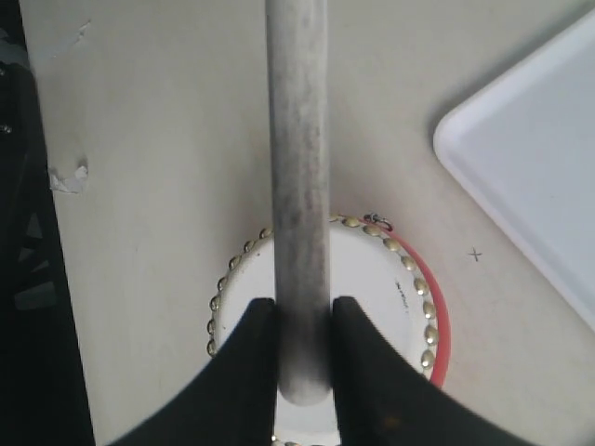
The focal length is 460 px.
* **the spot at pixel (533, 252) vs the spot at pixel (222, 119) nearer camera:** the spot at pixel (533, 252)
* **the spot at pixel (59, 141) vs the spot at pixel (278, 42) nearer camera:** the spot at pixel (278, 42)
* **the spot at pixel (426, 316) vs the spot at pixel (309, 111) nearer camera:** the spot at pixel (309, 111)
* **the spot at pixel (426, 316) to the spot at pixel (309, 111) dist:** 6 in
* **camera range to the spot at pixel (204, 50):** 18 in
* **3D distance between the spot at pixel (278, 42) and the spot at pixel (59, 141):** 17 in
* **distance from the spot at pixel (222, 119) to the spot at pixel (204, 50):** 3 in
